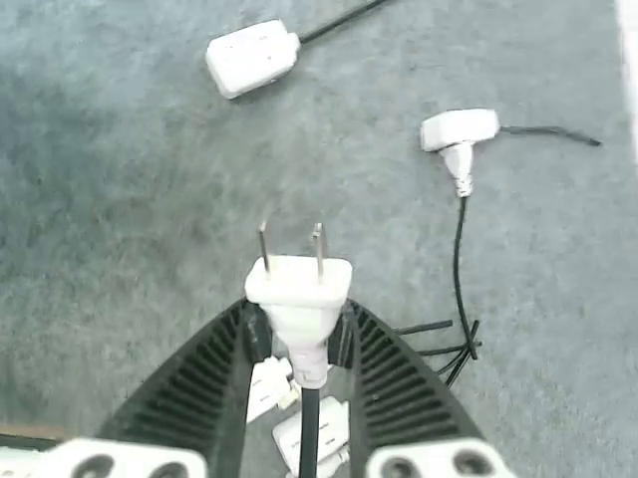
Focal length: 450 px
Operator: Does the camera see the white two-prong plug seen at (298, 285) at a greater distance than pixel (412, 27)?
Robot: nope
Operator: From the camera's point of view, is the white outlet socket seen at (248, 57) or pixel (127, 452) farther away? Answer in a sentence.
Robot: The white outlet socket seen at (248, 57) sits farther back.
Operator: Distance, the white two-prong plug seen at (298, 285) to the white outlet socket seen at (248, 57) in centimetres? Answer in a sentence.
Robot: That's roughly 20.8 centimetres.
